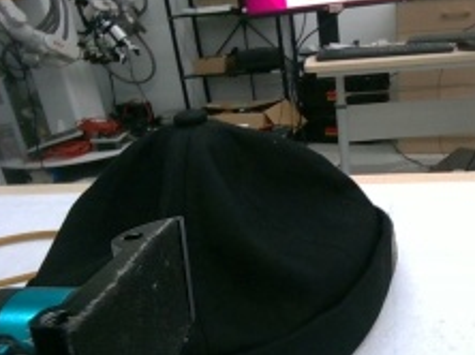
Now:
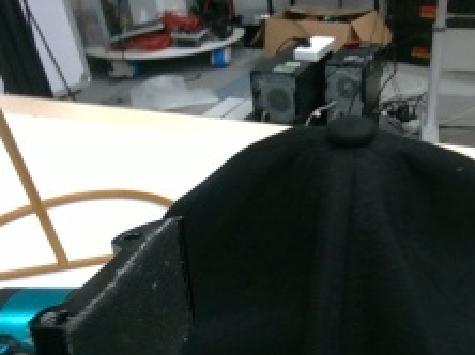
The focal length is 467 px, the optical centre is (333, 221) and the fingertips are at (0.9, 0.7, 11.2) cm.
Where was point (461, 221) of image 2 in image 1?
[284, 178]
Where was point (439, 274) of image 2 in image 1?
[266, 209]
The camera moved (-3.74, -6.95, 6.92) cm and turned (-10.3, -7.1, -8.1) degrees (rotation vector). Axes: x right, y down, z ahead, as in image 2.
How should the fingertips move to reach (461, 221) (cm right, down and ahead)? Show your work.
In image 1: (284, 178)
Lens distortion: small
Without the rotation = (284, 178) rotated by (10.3, 7.1, 8.1) degrees = (354, 89)
Shift in y = 89 - 221 = -132 px
Pixels from centre = 89 - 221 = -132 px
Depth = (focal length * move down - pixels from centre * move ahead) / shift = (467 * (-6.95) - (-132) * 6.92) / (-132) = (-3245.65 - (-913.44)) / (-132) = -2332.21 / (-132) = 17.7 cm
Right of the camera = (x - centre x) * depth / focal length = (461 - 333) * 17.7 / 467 = 4.9 cm
Down from the camera = (y - centre y) * depth / focal length = (221 - 221) * 17.7 / 467 = 0.0 cm
Offset = (right, down, depth) - fingertips = (4.9, 0.0, 17.7) - (0.9, 0.7, 11.2) = (4.0, -0.7, 6.5) cm
Between the fingers? no
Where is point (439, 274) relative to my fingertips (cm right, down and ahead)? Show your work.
In image 1: (266, 209)
Lens distortion: small
Without the rotation = (266, 209) rotated by (10.3, 7.1, 8.1) degrees = (332, 119)
Shift in y = 119 - 274 = -155 px
Pixels from centre = 119 - 221 = -102 px
Depth = (focal length * move down - pixels from centre * move ahead) / shift = (467 * (-6.95) - (-102) * 6.92) / (-155) = (-3245.65 - (-705.84)) / (-155) = -2539.81 / (-155) = 16.4 cm
Right of the camera = (x - centre x) * depth / focal length = (439 - 333) * 16.4 / 467 = 3.7 cm
Down from the camera = (y - centre y) * depth / focal length = (274 - 221) * 16.4 / 467 = 1.9 cm
Offset = (right, down, depth) - fingertips = (3.7, 1.9, 16.4) - (0.9, 0.7, 11.2) = (2.8, 1.2, 5.2) cm
Between the fingers? no
